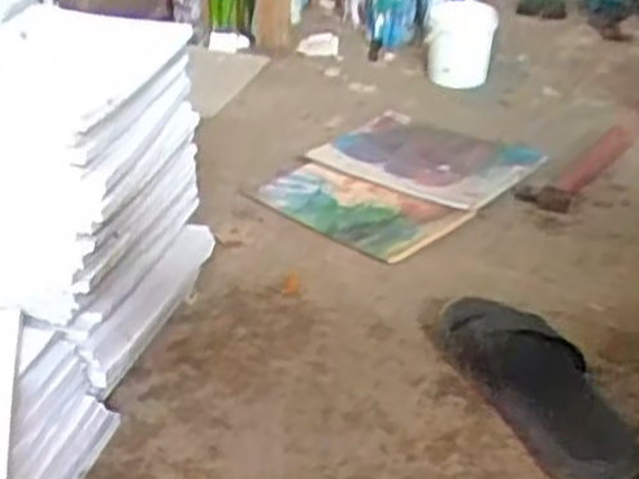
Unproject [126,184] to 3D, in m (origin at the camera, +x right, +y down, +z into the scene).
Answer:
(-0.193, -0.055, 0.914)

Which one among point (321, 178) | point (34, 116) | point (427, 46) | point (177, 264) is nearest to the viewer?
point (34, 116)

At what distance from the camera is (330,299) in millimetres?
1157

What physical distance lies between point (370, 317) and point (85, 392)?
0.38 meters

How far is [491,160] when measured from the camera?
58.62 inches

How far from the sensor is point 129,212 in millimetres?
928

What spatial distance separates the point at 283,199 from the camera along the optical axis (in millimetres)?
1337

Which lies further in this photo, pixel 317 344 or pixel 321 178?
pixel 321 178

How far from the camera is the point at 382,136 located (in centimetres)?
149.1

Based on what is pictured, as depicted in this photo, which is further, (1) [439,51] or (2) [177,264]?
(1) [439,51]

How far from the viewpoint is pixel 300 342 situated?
42.33 inches

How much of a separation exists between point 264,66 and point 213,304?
0.80 metres

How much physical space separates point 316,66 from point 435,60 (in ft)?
0.76

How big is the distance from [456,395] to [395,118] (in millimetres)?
717

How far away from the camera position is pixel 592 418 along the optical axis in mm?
951

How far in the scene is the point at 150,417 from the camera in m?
0.95

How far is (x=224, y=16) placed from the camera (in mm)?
1934

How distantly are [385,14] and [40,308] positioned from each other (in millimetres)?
1257

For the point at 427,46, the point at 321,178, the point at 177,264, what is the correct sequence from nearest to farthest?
the point at 177,264
the point at 321,178
the point at 427,46

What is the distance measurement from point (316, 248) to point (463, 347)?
11.10 inches

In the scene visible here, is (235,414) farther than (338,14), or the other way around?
(338,14)

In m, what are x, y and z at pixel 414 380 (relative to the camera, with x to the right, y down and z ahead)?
(0.103, 0.154, 1.020)

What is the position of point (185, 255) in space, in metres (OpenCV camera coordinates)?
(-0.158, 0.018, 1.078)
